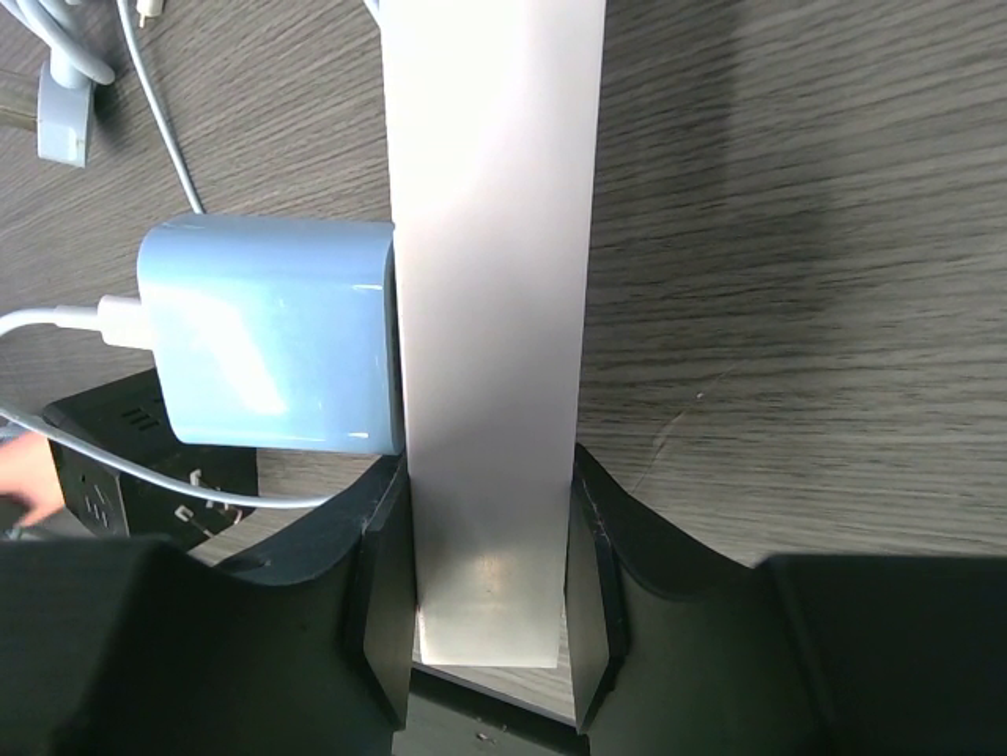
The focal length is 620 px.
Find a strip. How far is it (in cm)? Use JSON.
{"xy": [491, 237], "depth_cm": 9.4}
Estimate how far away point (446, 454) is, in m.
0.111
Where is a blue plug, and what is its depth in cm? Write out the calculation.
Pixel: (269, 334)
Opposite edges: (150, 328), (395, 339)
Span in the image = √((395 - 150)² + (339 - 328)²) = 245 px
True span ≈ 4.2 cm
Distance = focal length · true span / span in the image = 620 · 4.2 / 245 = 10.6 cm
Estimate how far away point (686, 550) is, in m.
0.080
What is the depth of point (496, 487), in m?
0.114
